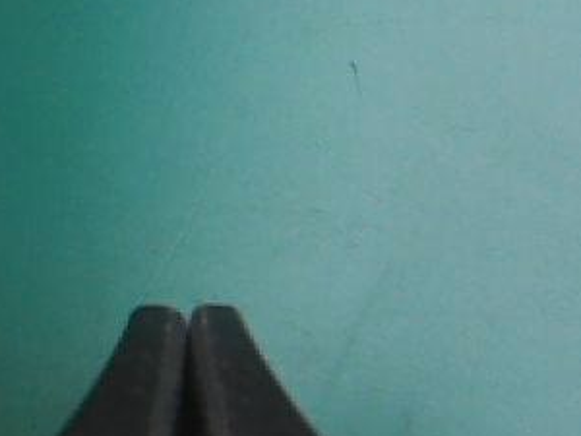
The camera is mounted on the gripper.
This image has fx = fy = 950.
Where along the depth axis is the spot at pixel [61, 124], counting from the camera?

16.6 in

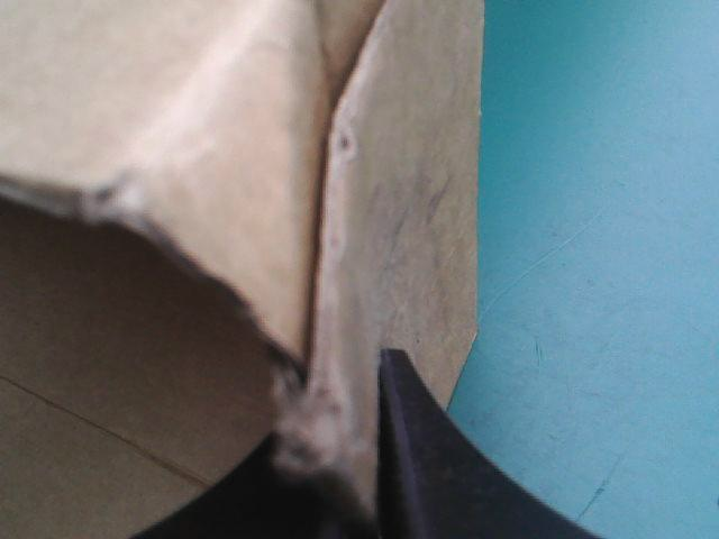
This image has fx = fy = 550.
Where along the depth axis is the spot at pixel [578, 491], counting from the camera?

7.7 in

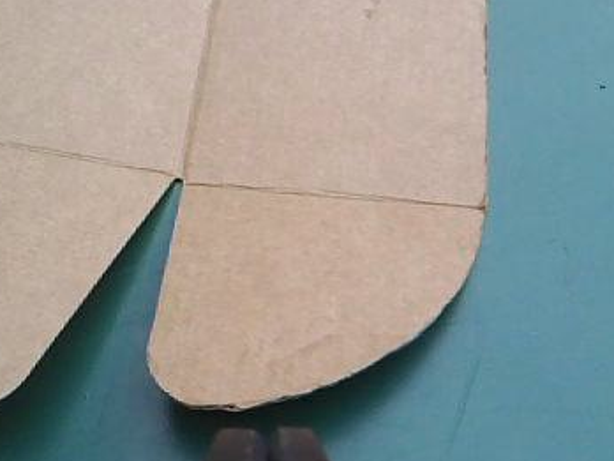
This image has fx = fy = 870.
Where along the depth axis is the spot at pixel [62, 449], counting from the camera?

9.2 in

